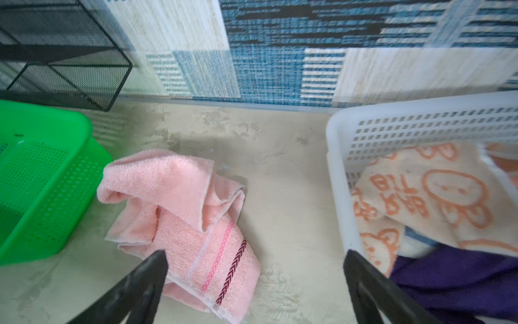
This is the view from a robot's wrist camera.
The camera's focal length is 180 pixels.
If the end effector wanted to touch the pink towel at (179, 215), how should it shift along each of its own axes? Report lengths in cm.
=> 11.5 cm left / 11.0 cm down / 15.4 cm forward.
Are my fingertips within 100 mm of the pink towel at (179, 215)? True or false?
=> False.
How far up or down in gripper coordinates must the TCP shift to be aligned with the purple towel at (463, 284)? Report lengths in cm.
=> 10.0 cm down.
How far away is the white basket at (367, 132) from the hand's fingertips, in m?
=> About 0.252 m.
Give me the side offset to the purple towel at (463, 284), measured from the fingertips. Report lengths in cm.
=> 21.1 cm right.
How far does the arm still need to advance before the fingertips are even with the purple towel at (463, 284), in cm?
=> About 4.7 cm.
